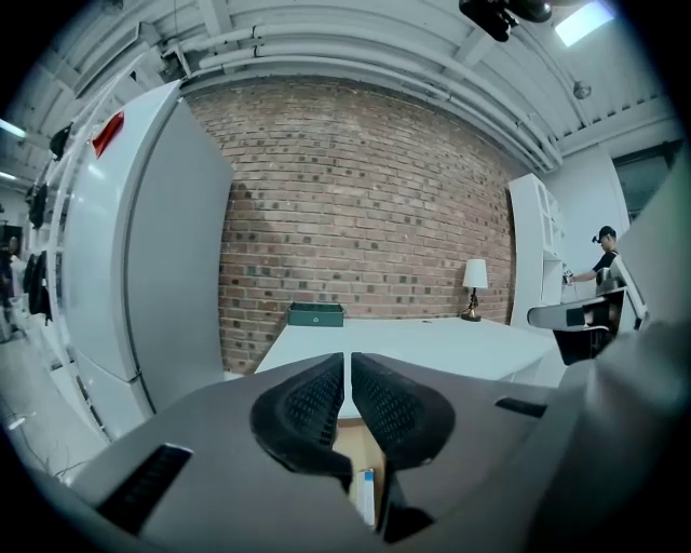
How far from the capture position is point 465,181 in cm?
109.5

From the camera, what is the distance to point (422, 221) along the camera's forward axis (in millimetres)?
1011

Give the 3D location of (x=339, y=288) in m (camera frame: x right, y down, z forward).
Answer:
(-0.038, 0.085, 0.920)

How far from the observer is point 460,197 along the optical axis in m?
1.078

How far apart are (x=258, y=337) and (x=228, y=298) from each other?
0.934ft

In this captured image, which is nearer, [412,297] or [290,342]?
[290,342]

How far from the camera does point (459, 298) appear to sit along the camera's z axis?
107.1cm

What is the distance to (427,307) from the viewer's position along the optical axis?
1020 mm

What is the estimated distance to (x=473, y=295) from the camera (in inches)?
37.91

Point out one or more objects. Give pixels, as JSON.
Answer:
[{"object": "refrigerator", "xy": [141, 250]}]

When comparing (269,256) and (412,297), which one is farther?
(412,297)

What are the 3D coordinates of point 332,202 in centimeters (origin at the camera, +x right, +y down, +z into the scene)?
(-8.3, -41.7, 90.5)

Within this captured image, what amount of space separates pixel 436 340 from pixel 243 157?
1.484m

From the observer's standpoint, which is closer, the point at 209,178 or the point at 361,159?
the point at 209,178

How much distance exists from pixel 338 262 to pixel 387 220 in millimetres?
400

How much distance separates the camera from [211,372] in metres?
0.624

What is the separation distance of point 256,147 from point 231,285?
0.887 m

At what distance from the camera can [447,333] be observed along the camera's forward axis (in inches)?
28.46
